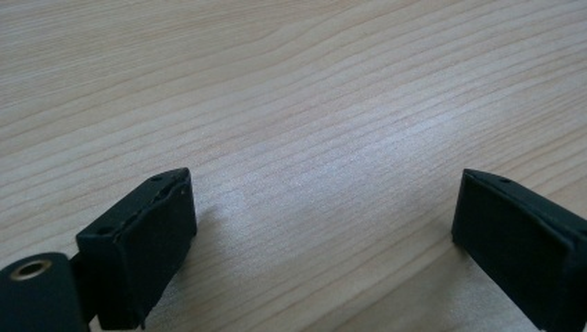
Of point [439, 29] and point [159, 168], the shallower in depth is point [159, 168].
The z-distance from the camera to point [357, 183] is 0.11 metres.
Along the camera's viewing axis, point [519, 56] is 0.14 metres out.
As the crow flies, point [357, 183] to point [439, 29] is 0.10 metres.
